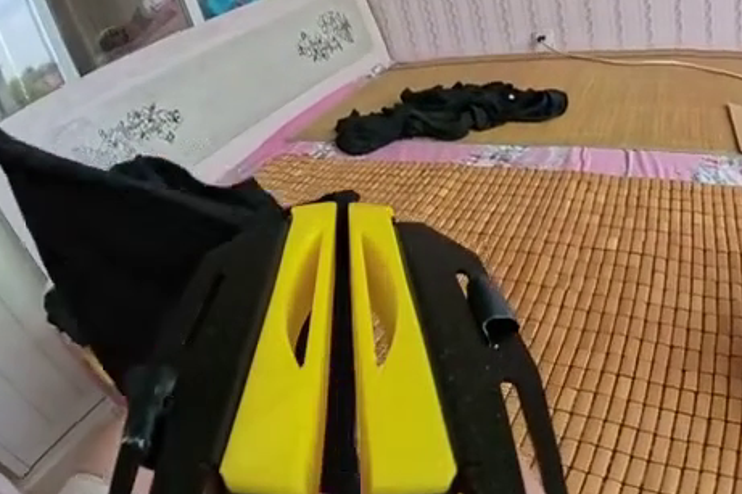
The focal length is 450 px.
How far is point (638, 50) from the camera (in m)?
1.69
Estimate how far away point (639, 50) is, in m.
1.69
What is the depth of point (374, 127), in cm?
165.9
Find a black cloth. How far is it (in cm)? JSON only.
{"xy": [456, 111], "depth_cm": 157.9}
